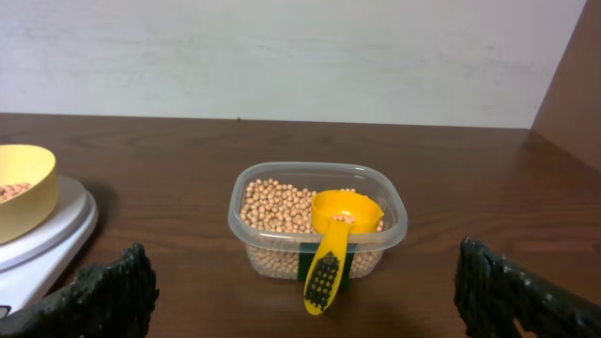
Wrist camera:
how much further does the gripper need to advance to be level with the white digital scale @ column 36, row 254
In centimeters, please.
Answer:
Roughly 14 cm.
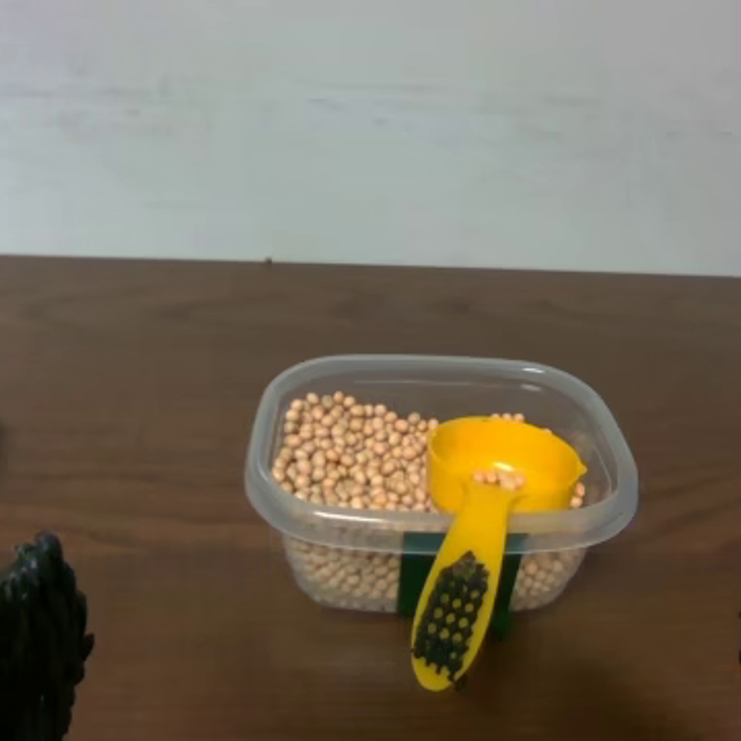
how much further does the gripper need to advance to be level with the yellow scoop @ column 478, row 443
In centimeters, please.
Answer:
Roughly 19 cm.
